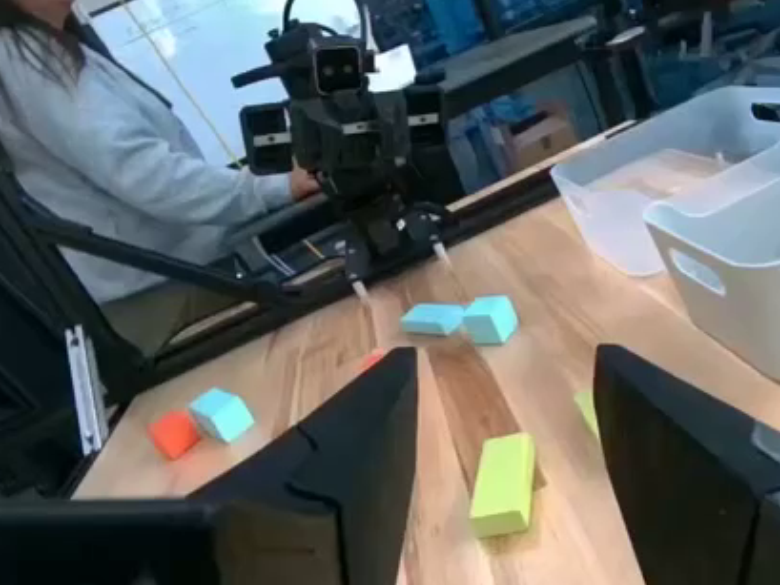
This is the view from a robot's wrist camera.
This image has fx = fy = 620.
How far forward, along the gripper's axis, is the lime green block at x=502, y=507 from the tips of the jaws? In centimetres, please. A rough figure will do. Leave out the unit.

17

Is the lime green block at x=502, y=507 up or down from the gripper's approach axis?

down

